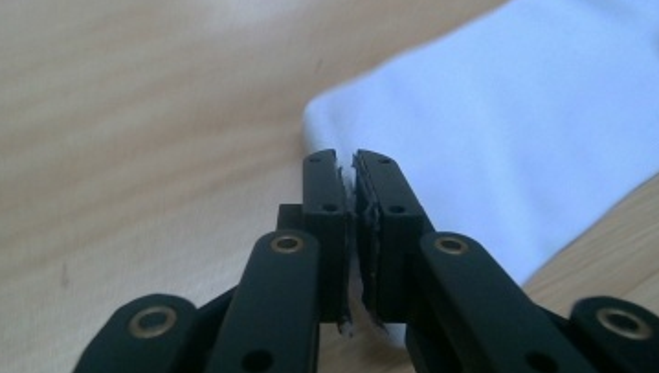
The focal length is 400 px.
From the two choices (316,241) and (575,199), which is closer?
(316,241)

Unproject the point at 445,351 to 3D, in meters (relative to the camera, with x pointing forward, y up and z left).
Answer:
(0.074, -0.031, -0.021)

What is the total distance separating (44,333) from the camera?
0.354 feet

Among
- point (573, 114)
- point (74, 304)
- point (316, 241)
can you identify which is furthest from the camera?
point (573, 114)

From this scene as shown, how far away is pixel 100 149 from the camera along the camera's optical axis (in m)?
0.131

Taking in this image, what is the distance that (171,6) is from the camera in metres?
0.156

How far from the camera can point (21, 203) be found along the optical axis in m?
0.123

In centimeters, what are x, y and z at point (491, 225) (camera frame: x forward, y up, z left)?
(12.5, -1.2, -5.0)

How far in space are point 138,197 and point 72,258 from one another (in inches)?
1.01

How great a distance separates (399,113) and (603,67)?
82mm

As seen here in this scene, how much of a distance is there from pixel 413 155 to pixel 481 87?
43 mm

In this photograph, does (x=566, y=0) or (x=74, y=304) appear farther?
(x=566, y=0)

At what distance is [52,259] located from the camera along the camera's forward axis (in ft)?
0.380

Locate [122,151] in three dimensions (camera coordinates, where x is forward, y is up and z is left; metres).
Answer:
(0.131, 0.012, 0.069)

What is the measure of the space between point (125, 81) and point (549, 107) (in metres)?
0.151

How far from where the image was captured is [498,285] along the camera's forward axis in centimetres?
6.5

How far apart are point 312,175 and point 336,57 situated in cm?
6.8

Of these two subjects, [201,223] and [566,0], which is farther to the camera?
[566,0]

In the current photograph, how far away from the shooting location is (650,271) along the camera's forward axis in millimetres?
120

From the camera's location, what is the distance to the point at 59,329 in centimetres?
10.8

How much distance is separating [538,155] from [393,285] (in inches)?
3.19

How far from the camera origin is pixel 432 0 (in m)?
0.161

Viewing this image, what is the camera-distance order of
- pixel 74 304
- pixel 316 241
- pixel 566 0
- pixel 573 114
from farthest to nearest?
pixel 566 0, pixel 573 114, pixel 74 304, pixel 316 241
